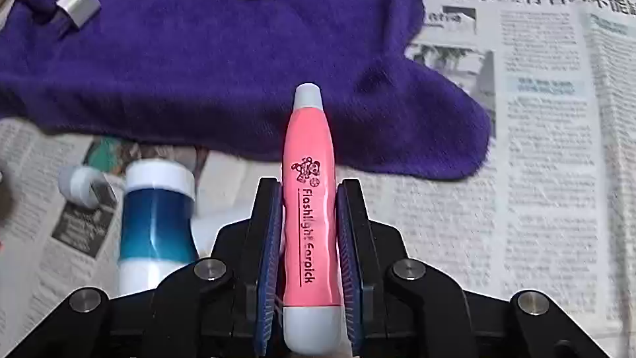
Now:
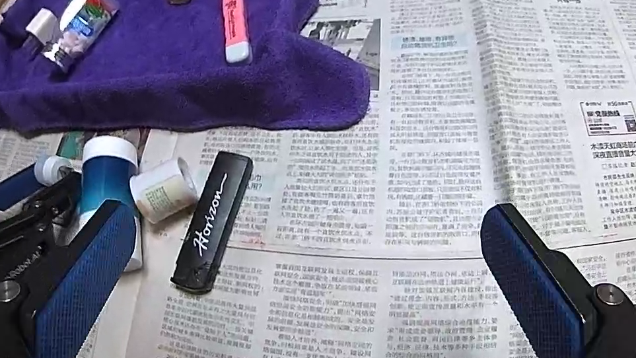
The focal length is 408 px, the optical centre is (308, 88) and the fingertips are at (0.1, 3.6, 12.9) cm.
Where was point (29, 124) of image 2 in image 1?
[52, 120]
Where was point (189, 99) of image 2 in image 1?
[273, 126]
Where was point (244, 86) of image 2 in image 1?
[353, 122]
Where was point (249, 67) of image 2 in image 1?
[360, 98]
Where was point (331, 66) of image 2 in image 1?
[454, 106]
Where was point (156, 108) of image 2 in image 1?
[226, 130]
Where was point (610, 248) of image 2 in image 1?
out of view
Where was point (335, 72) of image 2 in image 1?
[458, 114]
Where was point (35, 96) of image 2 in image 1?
[65, 91]
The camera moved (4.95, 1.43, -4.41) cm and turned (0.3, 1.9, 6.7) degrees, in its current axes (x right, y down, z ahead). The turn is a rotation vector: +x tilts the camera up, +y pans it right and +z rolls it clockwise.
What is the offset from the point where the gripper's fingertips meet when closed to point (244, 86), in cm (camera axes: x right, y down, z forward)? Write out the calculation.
Match in image 1: (353, 122)
Lens distortion: small
With the camera's turn undone = (353, 122) rotated by (-0.3, -1.9, -6.7) degrees = (343, 119)
Shift in x = 343 - 244 = 99 px
Pixels from centre = 343 - 308 = 35 px
Depth = (focal length · move right - pixels from centre · move ahead) / shift = (408 · 4.95 - 35 · (-4.41)) / 99 = (2019.6 - (-154.35)) / 99 = 2173.95 / 99 = 22.0 cm
Right of the camera = (x - centre x) · depth / focal length = (244 - 308) · 22.0 / 408 = -3.5 cm
Down from the camera = (y - centre y) · depth / focal length = (86 - 88) · 22.0 / 408 = -0.1 cm
Offset = (right, down, depth) - fingertips = (-3.5, -0.1, 22.0) - (0.1, 3.6, 12.9) = (-3.6, -3.7, 9.1) cm
Would closing now pinch that exact spot? no
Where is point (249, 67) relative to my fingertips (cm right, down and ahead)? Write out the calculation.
Match in image 1: (360, 98)
Lens distortion: small
With the camera's turn undone = (360, 98) rotated by (-0.3, -1.9, -6.7) degrees = (347, 95)
Shift in x = 347 - 249 = 98 px
Pixels from centre = 347 - 308 = 39 px
Depth = (focal length · move right - pixels from centre · move ahead) / shift = (408 · 4.95 - 39 · (-4.41)) / 98 = (2019.6 - (-171.99)) / 98 = 2191.59 / 98 = 22.4 cm
Right of the camera = (x - centre x) · depth / focal length = (249 - 308) · 22.4 / 408 = -3.2 cm
Down from the camera = (y - centre y) · depth / focal length = (67 - 88) · 22.4 / 408 = -1.2 cm
Offset = (right, down, depth) - fingertips = (-3.2, -1.2, 22.4) - (0.1, 3.6, 12.9) = (-3.3, -4.8, 9.5) cm
Would closing now pinch that exact spot? no
